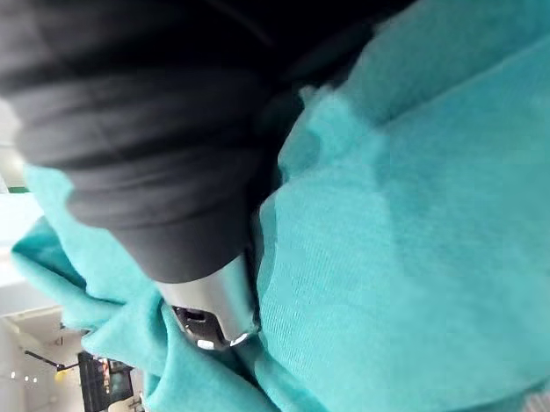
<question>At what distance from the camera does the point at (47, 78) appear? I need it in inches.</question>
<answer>Its depth is about 2.8 in.</answer>
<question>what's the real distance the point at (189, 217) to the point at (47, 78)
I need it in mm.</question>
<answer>Straight line: 53 mm.</answer>
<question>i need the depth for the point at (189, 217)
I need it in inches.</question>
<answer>Depth: 3.6 in.</answer>
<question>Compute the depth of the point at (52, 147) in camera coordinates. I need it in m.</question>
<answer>Its depth is about 0.072 m.</answer>
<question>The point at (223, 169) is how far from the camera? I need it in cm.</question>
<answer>It's 9.0 cm away.</answer>
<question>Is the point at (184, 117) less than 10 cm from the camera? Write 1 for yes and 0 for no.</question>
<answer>1</answer>
